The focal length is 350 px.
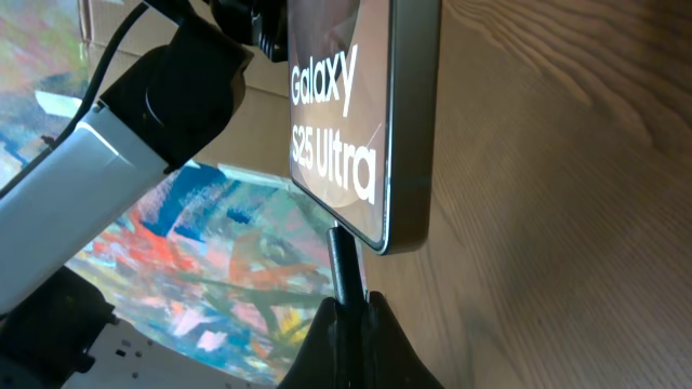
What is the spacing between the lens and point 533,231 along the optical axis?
0.951 ft

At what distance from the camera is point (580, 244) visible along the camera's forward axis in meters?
0.24

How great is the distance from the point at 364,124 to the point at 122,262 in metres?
1.19

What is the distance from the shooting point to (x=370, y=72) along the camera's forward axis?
0.06 metres

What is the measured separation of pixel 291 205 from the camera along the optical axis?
0.92 meters

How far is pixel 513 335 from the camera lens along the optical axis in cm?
28.6

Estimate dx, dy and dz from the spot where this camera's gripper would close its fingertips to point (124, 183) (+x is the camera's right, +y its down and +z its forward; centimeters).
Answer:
(-13.9, -4.1, 12.7)

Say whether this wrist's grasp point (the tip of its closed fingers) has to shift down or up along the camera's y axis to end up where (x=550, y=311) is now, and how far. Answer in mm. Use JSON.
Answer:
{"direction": "down", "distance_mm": 53}

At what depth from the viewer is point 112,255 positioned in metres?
1.01

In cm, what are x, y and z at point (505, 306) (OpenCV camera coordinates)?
(14.0, 9.8, 30.1)

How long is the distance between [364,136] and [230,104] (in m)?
0.18

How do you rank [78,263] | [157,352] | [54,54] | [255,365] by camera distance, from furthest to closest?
[255,365] > [78,263] > [54,54] > [157,352]

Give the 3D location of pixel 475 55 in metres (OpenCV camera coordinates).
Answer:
(0.170, -0.175, 0.447)

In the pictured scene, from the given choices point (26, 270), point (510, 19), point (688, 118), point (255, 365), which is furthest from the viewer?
point (255, 365)

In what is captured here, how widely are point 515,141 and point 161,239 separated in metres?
0.94

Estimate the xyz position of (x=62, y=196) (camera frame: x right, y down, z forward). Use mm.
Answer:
(-174, 2, 216)

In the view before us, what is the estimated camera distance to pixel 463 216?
394 millimetres

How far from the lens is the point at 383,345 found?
6.6 centimetres

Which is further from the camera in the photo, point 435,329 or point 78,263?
point 78,263

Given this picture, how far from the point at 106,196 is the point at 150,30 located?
19.30 inches

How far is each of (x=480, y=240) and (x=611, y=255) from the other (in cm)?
13.7

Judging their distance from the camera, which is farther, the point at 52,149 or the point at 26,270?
the point at 26,270

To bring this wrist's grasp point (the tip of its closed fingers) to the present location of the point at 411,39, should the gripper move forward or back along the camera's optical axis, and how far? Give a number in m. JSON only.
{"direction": "back", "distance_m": 0.043}

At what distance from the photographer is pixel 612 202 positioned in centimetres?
22.8

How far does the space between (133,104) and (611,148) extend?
0.31 meters

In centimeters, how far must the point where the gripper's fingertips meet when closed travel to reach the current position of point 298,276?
102.6

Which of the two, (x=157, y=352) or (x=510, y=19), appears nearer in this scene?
(x=157, y=352)
